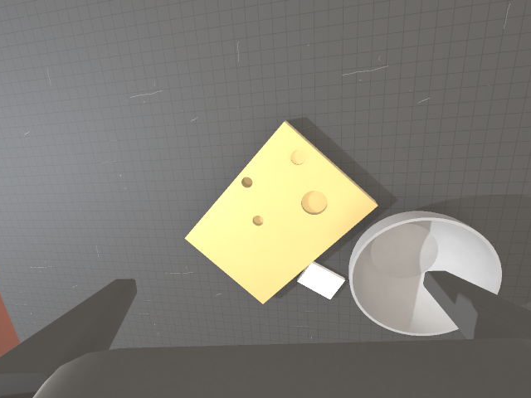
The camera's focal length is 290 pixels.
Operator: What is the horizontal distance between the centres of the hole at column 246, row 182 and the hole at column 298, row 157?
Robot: around 3 in
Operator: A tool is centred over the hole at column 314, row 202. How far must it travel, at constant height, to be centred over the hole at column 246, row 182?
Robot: around 4 in
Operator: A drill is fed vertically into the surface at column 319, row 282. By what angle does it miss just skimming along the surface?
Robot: around 90 degrees
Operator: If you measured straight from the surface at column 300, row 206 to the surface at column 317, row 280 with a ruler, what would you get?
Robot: around 5 in
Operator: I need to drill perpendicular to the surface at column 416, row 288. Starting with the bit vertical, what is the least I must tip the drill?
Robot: around 47 degrees
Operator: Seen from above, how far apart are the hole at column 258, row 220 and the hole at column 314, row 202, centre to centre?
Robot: around 3 in
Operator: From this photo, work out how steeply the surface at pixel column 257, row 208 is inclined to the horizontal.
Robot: around 0 degrees
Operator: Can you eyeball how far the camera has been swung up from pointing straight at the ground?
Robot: around 21 degrees
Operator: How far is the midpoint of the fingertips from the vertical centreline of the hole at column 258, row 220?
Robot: around 4 in
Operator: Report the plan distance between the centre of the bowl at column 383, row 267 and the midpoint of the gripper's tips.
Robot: around 7 in
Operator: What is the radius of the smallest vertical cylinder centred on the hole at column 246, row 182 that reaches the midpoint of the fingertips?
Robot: around 3 in
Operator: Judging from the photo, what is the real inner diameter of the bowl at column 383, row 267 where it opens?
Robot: around 6 in
